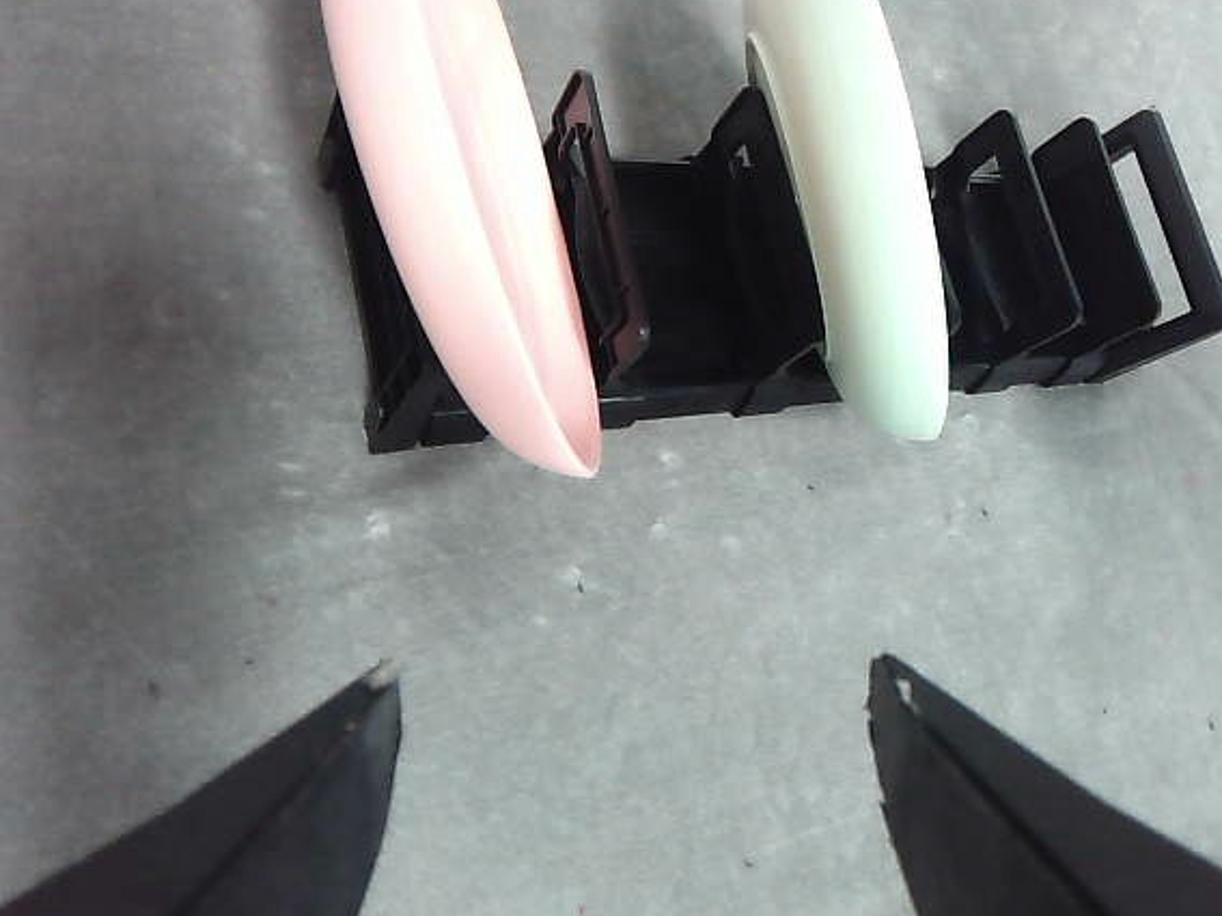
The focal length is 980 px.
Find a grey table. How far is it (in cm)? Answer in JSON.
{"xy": [643, 585], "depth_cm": 38.3}
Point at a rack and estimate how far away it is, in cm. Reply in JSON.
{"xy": [686, 304], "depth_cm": 41.8}
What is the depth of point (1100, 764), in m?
0.453
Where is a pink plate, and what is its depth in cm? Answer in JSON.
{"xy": [460, 197], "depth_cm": 21.5}
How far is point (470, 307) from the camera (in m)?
0.224
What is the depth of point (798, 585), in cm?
41.3
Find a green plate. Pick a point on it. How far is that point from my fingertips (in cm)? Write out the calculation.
Where the fingertips would meet: at (644, 691), depth ≈ 12.3 cm
Green plate: at (848, 175), depth ≈ 28.8 cm
Forward = object depth - fingertip depth = 28.8 - 12.3 = 16.5 cm
Right of the fingertips ≈ 6.1 cm
Down from the fingertips ≈ -11.2 cm
Distance = √(forward² + right² + down²) = √(16.5² + 6.1² + (-11.2)²) = 20.9 cm
